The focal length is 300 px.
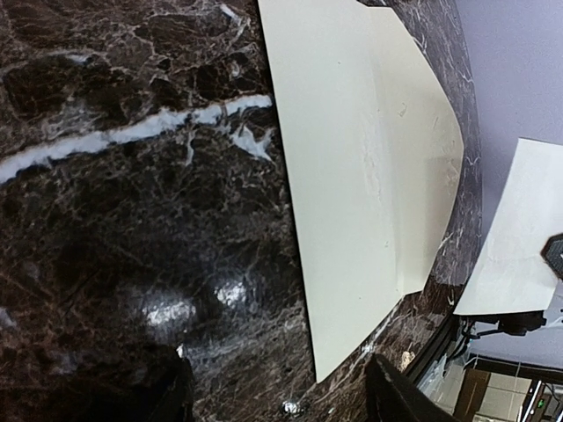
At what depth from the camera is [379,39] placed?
0.614 feet

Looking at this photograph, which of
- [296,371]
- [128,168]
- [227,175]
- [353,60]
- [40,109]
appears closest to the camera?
[40,109]

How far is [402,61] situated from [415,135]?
65mm

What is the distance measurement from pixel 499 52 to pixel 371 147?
2.279 ft

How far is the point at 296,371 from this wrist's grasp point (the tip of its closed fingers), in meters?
0.052

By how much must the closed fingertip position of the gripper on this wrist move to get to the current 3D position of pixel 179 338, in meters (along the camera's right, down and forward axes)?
(-0.035, -0.011, 0.002)

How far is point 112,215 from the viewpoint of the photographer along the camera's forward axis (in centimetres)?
7.8

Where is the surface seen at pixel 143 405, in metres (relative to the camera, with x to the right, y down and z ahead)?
(-0.045, 0.067, 0.083)

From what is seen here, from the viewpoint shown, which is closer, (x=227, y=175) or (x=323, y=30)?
(x=227, y=175)

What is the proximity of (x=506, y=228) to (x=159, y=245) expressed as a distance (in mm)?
186

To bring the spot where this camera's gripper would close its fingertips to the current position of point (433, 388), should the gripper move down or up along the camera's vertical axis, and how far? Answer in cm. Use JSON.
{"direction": "down", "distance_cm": 20.9}

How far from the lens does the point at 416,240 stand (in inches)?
9.16

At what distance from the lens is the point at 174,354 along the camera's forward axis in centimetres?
9.3

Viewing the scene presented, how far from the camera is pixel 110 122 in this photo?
0.250 ft

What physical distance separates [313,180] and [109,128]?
91 mm

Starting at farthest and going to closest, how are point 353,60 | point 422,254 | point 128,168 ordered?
point 422,254 > point 353,60 > point 128,168

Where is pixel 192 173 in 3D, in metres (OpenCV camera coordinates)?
(-0.027, -0.013, 0.096)

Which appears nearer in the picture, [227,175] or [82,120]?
[82,120]

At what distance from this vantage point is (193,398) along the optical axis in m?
0.069

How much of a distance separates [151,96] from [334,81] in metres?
0.100

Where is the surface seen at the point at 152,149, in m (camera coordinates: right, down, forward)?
(-0.037, -0.019, 0.086)

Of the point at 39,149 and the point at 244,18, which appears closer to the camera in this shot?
the point at 39,149

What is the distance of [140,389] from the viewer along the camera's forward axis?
83 millimetres

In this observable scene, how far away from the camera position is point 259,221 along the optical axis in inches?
4.62

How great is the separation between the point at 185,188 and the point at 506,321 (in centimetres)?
54.6

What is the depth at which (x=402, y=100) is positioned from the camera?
0.208 metres

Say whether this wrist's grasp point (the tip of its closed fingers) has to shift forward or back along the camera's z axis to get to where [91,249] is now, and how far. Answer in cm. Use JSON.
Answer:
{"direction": "back", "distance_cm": 1.8}
